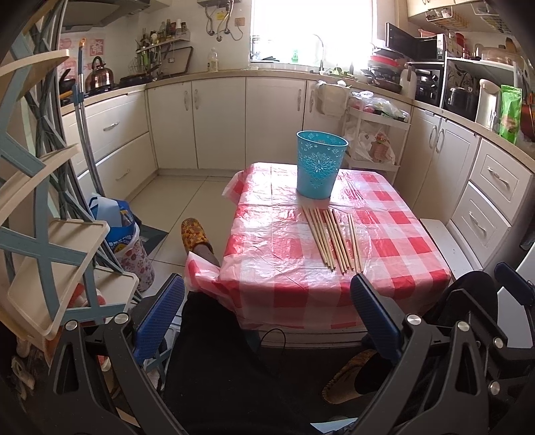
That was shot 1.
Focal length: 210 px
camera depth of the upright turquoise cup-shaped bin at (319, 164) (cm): 47.5
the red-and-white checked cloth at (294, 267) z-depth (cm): 35.0
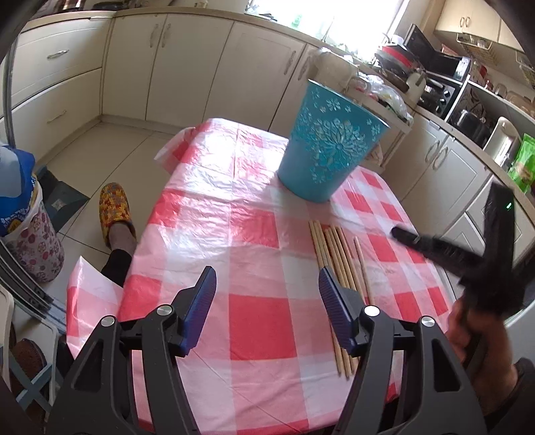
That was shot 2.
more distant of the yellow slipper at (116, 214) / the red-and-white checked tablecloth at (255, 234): yellow slipper
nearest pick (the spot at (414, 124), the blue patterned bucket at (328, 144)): blue patterned bucket at (328, 144)
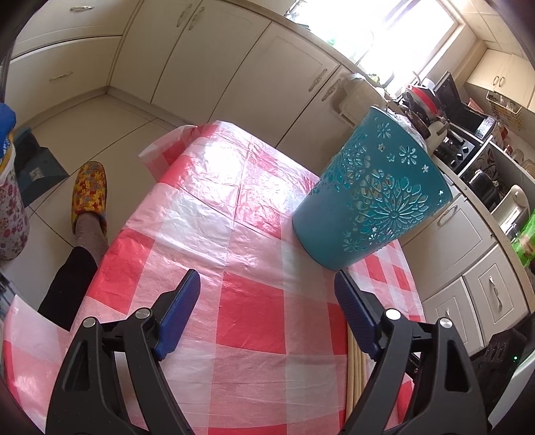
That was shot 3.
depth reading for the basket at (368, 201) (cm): 16.8
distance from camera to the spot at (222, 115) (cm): 92.9
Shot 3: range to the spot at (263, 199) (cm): 23.8
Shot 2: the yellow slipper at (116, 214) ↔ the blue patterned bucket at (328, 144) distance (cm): 57.1
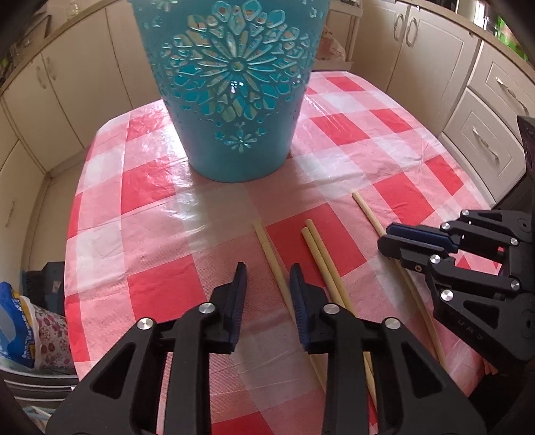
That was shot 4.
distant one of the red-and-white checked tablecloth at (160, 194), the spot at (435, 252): red-and-white checked tablecloth at (160, 194)
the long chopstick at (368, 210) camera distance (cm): 15.7
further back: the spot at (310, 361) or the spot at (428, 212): spot at (428, 212)
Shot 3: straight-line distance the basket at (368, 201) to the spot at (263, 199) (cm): 11.7
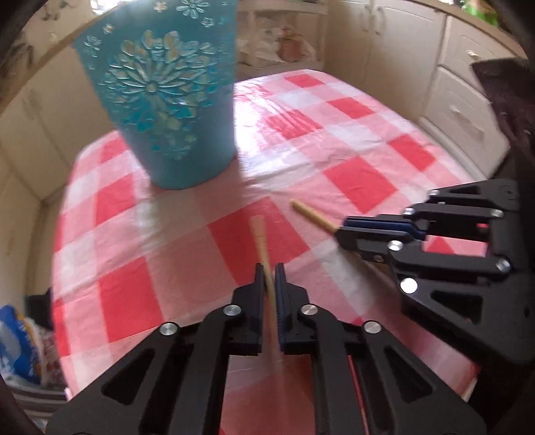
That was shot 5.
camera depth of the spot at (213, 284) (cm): 12.8
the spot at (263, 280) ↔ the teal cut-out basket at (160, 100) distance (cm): 12.5
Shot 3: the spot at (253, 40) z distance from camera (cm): 66.7
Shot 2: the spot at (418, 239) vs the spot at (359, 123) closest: spot at (418, 239)
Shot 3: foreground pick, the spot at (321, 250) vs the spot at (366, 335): spot at (366, 335)
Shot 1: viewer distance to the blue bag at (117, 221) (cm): 59.2
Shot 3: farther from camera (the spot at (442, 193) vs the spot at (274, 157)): spot at (274, 157)
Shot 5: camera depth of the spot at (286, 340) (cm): 6.7
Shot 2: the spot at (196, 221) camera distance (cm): 20.3
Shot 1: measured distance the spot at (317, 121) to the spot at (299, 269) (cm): 112.4
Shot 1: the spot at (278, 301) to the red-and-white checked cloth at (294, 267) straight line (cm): 6.5
